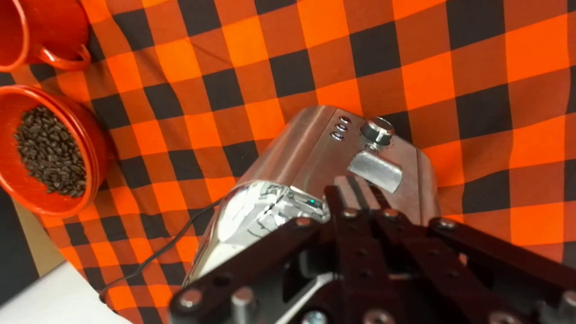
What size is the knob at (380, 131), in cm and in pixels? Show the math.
True span ≈ 2.5 cm
Opposite edges: (364, 123), (391, 137)
Apparent span = √((391 − 364)² + (137 − 123)²) = 30 px
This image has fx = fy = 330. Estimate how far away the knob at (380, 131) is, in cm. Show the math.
Depth = focal length × true span ÷ apparent span = 330 × 2.5 ÷ 30 = 27.5 cm
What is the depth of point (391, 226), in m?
0.122
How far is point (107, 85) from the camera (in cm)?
41.0
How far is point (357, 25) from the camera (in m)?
0.307
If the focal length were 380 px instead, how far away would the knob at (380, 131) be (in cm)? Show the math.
Depth = focal length × true span ÷ apparent span = 380 × 2.5 ÷ 30 = 31.7 cm
